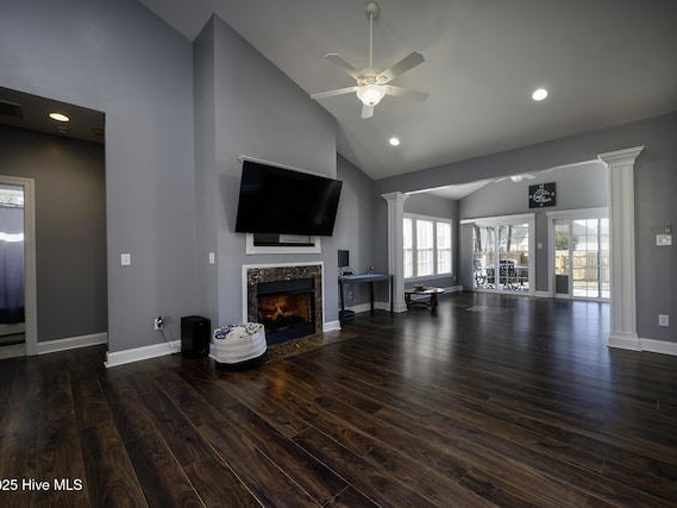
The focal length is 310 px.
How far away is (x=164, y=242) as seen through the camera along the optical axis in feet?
12.2

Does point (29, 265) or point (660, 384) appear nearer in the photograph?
point (660, 384)

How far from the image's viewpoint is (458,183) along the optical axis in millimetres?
5041

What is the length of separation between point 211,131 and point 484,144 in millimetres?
3612

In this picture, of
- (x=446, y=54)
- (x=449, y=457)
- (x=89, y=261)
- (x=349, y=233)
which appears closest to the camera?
(x=449, y=457)

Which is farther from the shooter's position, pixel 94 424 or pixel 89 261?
pixel 89 261

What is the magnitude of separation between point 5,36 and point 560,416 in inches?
214

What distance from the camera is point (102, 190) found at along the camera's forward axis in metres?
4.17

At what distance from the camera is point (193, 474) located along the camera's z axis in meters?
1.69

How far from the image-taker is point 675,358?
10.1 ft

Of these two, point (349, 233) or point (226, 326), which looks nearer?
point (226, 326)

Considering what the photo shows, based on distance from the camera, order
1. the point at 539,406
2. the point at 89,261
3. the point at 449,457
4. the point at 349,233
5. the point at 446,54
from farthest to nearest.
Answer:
the point at 349,233 > the point at 89,261 > the point at 446,54 > the point at 539,406 > the point at 449,457

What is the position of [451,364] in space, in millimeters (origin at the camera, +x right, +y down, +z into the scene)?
(1147, 1115, 3110)

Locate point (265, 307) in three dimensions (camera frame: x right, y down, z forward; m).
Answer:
(-0.90, 0.68, 4.03)

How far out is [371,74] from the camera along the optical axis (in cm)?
268

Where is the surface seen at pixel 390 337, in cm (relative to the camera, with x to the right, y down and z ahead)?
(72, 112, 421)

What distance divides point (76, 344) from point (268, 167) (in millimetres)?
3192

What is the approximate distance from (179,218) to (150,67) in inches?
66.9

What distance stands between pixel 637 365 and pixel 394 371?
2381 mm

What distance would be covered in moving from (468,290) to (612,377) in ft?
19.5

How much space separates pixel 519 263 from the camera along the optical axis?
7806 millimetres

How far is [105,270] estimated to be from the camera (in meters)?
4.19

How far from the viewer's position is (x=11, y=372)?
3210mm
